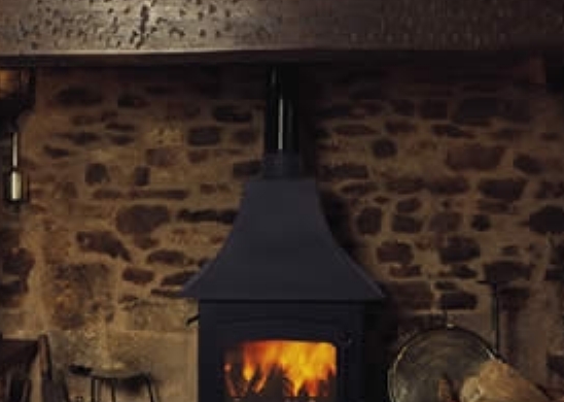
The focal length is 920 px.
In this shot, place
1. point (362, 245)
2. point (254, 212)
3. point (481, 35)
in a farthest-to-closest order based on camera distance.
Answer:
point (362, 245), point (254, 212), point (481, 35)

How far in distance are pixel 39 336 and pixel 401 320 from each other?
5.76 feet

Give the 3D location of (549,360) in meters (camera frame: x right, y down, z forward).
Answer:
(1.24, 0.74, 4.27)

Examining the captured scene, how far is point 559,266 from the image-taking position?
4.38 m

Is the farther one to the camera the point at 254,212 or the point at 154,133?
the point at 154,133

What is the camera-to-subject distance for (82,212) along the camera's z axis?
14.7 ft

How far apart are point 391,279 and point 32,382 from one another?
180 centimetres

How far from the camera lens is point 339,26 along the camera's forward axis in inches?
126

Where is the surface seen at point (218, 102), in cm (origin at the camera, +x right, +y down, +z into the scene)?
(-31, -48, 449)

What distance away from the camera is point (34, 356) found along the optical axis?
4.39 m

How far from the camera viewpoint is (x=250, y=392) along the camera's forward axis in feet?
12.3

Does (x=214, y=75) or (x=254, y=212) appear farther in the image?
(x=214, y=75)

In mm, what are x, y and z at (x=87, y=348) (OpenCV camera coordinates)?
(-947, 721, 4461)

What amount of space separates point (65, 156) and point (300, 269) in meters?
1.49

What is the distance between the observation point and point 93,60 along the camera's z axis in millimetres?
3281

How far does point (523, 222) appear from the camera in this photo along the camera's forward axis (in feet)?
14.5

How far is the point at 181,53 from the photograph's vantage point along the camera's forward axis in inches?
127

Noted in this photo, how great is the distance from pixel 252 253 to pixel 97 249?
110 cm

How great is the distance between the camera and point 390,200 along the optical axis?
14.6ft

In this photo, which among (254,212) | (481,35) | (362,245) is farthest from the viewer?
(362,245)

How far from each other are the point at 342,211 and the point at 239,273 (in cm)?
96

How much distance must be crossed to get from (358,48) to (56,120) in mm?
1881
